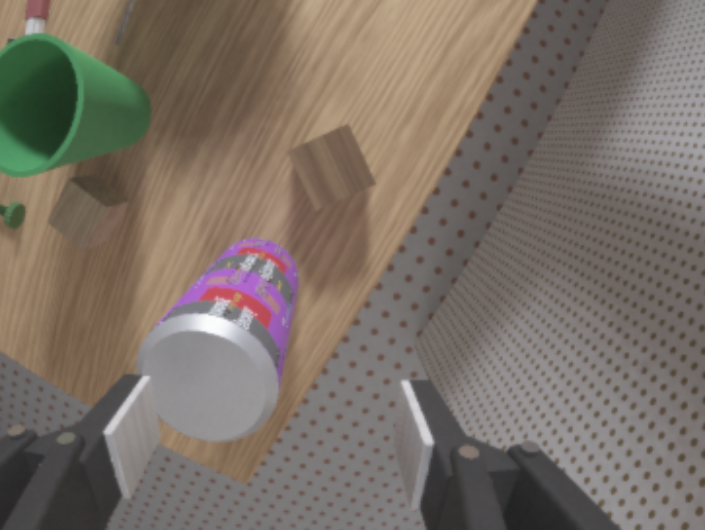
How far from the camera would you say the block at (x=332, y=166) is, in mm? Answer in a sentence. Looking through the camera, the block at (x=332, y=166) is about 209 millimetres away.
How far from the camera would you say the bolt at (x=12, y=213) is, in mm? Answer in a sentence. Looking through the camera, the bolt at (x=12, y=213) is about 245 millimetres away.
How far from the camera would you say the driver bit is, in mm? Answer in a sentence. Looking through the camera, the driver bit is about 207 millimetres away.
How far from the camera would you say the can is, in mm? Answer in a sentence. Looking through the camera, the can is about 138 millimetres away.
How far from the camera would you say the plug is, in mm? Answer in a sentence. Looking through the camera, the plug is about 198 millimetres away.
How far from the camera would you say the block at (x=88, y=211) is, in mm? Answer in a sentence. Looking through the camera, the block at (x=88, y=211) is about 226 millimetres away.
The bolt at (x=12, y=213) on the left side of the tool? Yes.
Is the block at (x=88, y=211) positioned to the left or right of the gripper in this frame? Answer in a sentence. From the hand's current position, the block at (x=88, y=211) is to the left.
